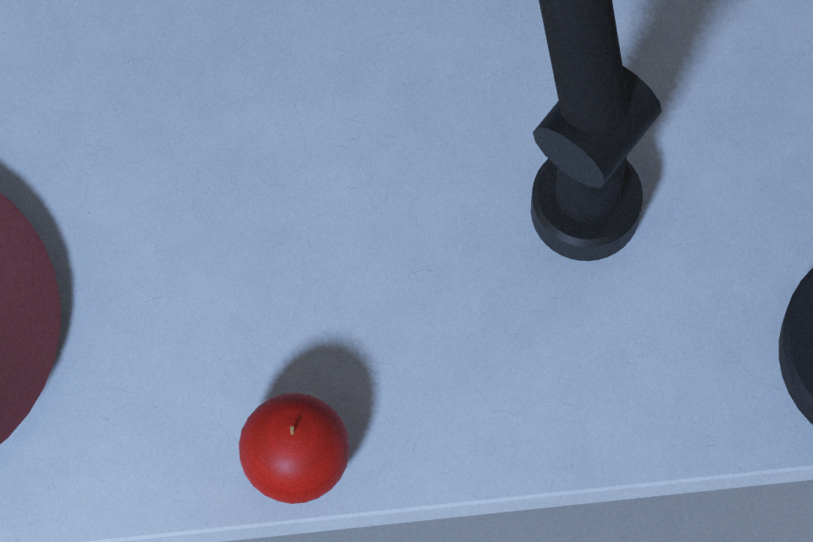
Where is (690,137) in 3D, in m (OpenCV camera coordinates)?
(0.197, -0.093, 2.314)

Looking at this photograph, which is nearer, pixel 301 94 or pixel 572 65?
pixel 572 65

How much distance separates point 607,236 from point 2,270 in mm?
412

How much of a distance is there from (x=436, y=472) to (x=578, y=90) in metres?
0.309

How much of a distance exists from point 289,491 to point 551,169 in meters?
0.291

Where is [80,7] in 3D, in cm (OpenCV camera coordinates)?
(-23.0, -18.6, 234.9)

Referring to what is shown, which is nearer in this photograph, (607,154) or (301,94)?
(607,154)

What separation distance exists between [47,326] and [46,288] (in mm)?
27

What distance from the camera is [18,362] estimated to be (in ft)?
7.360

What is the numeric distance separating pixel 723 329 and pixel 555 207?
14.2 centimetres

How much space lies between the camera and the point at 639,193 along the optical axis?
226.4 centimetres

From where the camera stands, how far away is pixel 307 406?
218.2 cm

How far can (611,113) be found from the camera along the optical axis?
6.885 ft

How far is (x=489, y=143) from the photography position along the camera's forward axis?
2313 millimetres

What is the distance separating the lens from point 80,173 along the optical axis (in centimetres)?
230.5

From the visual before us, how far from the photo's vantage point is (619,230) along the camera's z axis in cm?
225.3

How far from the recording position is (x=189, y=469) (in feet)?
7.319

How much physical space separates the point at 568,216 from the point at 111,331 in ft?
1.050

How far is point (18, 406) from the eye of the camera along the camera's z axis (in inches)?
87.62

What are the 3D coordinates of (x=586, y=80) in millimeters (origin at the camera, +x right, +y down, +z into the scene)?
(111, -118, 2053)
